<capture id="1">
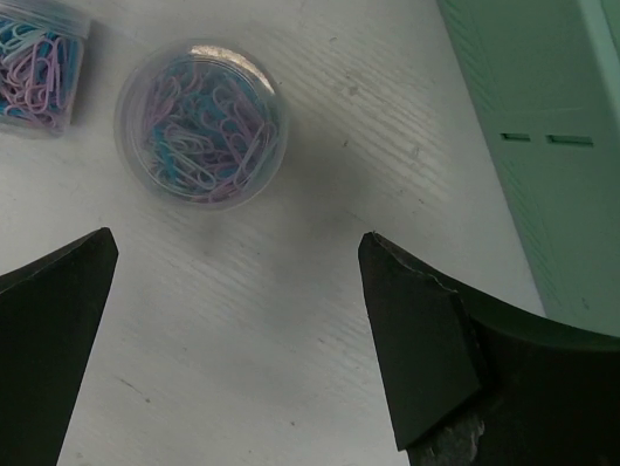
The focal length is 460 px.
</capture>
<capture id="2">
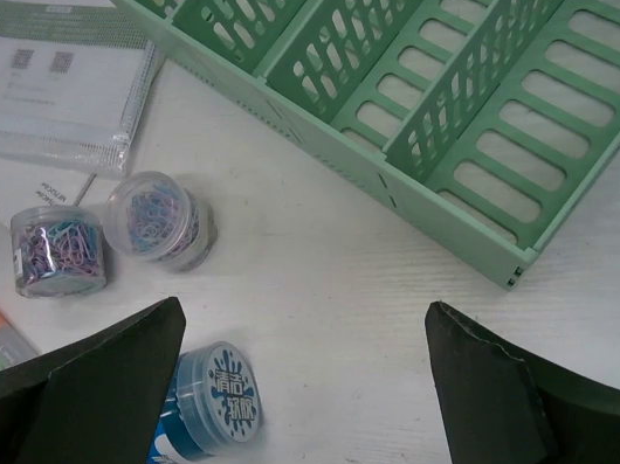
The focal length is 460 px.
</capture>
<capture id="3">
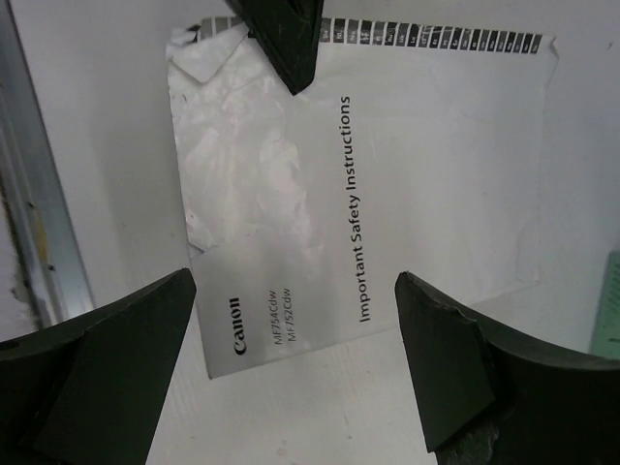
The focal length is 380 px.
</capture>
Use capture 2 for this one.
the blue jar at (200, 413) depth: 0.248 meters
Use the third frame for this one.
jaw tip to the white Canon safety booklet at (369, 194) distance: 0.095 meters
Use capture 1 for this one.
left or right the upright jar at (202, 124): Left
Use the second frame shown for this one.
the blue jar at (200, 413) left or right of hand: Left
